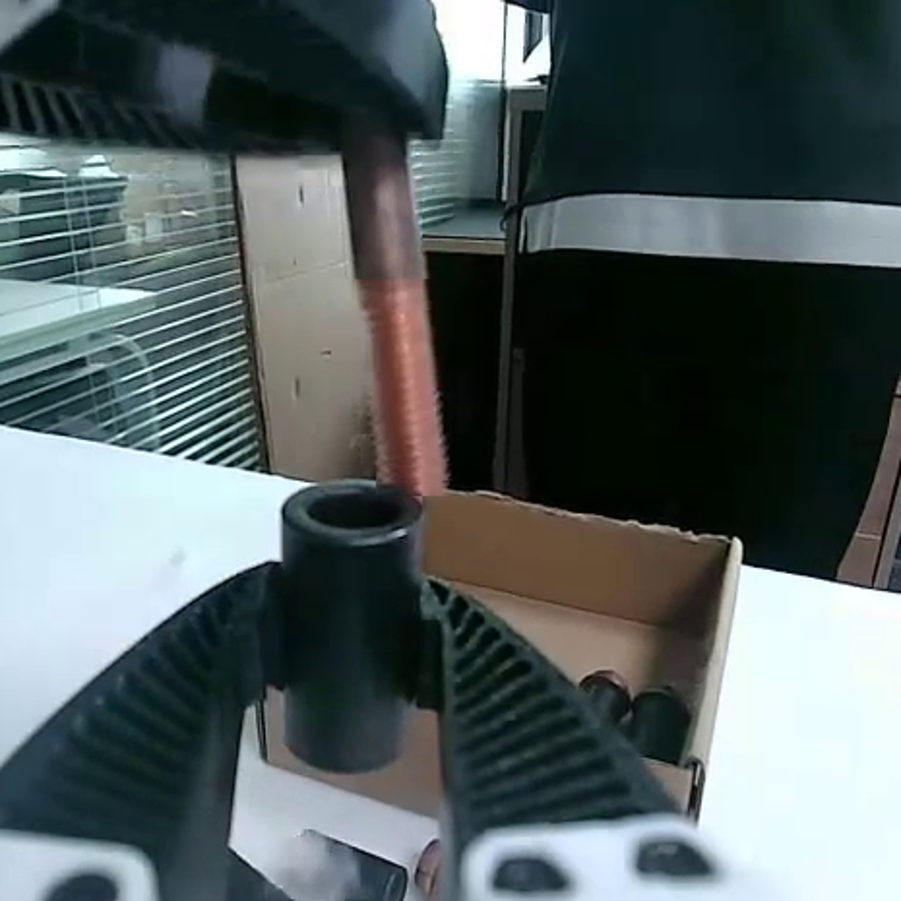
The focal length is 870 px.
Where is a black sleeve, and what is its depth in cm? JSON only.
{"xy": [355, 669], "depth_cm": 13.2}
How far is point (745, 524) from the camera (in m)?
0.885
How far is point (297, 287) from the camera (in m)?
1.230
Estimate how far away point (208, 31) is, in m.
0.103
